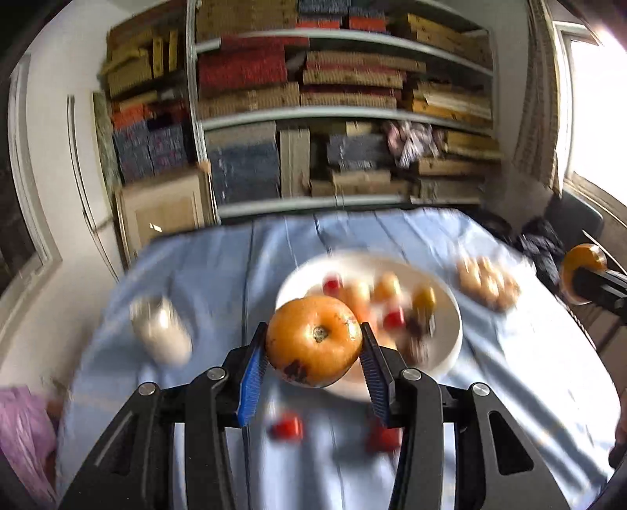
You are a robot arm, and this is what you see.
which farther the spot at 455,321 or the spot at 255,324: spot at 255,324
lens-to-spot at 482,272 distance (cm): 37
est. distance the bench at pixel 510,353 to the spot at 441,117 (cm): 141
true distance the spot at 184,262 to the spot at 455,321 (cm): 53
measured distance the spot at 486,204 to the spot at 255,324 (cm): 185
